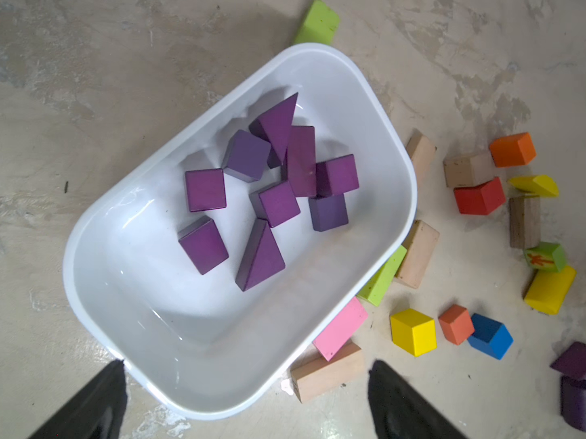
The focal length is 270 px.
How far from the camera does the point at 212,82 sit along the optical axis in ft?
0.726

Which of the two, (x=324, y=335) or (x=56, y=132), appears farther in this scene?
(x=324, y=335)

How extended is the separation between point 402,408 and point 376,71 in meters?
0.283

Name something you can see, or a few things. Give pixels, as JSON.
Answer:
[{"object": "purple cylinder", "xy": [579, 402]}, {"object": "purple wedge", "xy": [581, 358]}]

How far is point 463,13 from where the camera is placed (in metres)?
0.326

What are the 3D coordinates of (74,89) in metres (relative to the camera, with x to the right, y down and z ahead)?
(-0.164, -0.092, 0.179)

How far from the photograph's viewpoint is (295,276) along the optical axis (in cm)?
25.4

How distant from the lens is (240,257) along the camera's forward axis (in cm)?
23.9

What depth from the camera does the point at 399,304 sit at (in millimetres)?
322

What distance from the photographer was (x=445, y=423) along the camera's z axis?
0.072 metres

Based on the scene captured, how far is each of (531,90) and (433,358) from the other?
1.050 feet

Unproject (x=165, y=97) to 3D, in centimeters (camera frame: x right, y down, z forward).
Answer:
(-10.5, -9.4, 20.7)

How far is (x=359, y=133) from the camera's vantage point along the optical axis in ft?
0.788

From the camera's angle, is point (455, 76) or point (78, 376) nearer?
point (78, 376)

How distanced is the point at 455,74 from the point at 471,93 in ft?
0.096

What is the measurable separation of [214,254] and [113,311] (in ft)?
0.265

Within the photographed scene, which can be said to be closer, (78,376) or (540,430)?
(78,376)

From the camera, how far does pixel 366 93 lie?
0.211 metres
